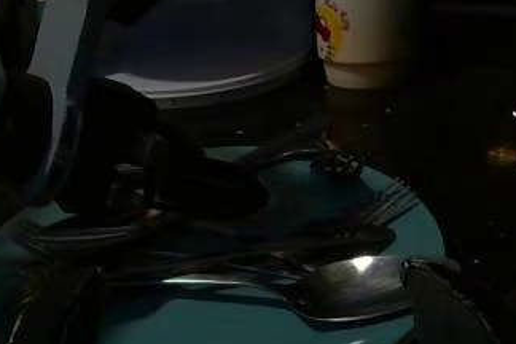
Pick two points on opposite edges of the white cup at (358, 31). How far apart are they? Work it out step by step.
Actual size ≈ 8.0 cm
Opposite edges: (316, 31), (416, 31)
Size in pixels = 416 - 316 = 100 px
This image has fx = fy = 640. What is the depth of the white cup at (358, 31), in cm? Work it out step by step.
Depth = focal length * actual size / size in pixels = 640 * 8.0 / 100 = 51.2 cm
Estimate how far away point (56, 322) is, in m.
0.085
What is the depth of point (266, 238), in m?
0.316
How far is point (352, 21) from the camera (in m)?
0.512
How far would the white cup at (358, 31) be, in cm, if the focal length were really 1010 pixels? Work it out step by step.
Depth = focal length * actual size / size in pixels = 1010 * 8.0 / 100 = 80.8 cm
